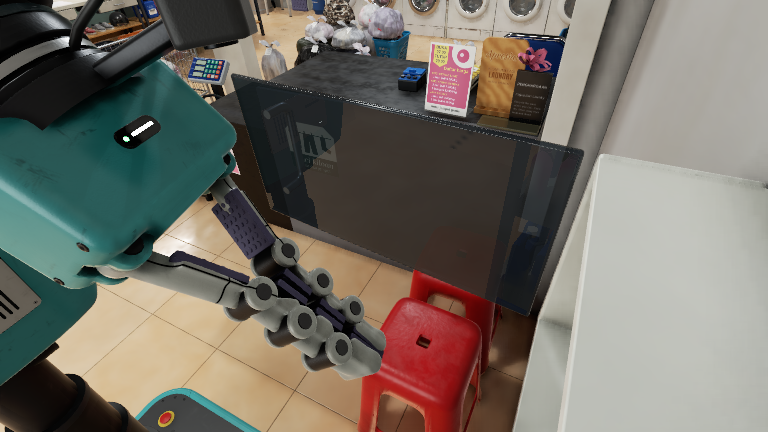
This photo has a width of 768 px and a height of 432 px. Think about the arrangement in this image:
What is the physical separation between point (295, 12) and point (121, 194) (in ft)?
25.017

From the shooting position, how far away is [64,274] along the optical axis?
0.442 ft

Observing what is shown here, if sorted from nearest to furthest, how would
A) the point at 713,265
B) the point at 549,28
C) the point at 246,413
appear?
the point at 713,265, the point at 246,413, the point at 549,28

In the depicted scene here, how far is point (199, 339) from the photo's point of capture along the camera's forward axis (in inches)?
65.53

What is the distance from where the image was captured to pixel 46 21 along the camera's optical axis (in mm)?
128

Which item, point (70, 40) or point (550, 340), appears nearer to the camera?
point (70, 40)

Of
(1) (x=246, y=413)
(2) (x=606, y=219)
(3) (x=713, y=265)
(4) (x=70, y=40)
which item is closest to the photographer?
(4) (x=70, y=40)

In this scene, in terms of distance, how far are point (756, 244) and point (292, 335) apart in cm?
21.9

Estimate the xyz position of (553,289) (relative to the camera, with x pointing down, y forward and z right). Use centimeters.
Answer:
(6.2, 32.0, 14.4)

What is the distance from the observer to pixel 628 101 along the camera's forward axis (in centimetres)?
83.2

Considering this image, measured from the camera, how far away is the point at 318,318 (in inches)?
7.16

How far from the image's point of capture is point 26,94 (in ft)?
0.379

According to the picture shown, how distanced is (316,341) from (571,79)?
1106 mm

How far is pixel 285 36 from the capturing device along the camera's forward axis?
547.6 cm

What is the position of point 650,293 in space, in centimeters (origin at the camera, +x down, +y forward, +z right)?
(3.2, 15.7, 11.1)

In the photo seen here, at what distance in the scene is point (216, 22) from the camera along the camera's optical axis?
0.374ft

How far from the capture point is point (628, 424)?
0.390ft

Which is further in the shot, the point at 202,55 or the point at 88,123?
the point at 202,55

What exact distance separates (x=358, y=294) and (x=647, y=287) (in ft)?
5.611

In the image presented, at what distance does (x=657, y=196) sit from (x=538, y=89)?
43.26 inches

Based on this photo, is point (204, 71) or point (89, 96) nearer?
point (89, 96)

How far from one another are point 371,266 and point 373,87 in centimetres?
88.3

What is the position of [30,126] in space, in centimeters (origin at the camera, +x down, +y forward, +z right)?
(-2.7, 11.6, -10.9)
